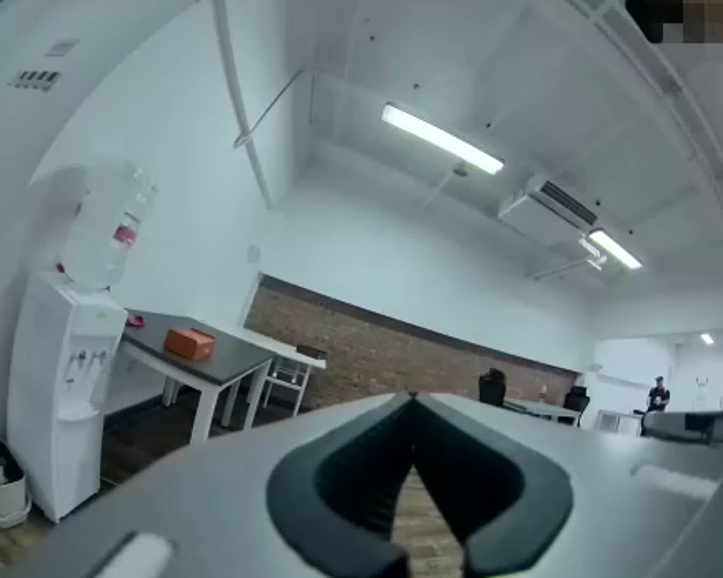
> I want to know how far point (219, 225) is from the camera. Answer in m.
1.84 m
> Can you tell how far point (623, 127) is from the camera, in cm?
121 cm
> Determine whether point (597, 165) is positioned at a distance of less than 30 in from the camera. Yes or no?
no
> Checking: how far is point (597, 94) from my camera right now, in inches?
46 in
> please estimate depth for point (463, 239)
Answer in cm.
319 cm
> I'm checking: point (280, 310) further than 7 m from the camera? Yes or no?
no
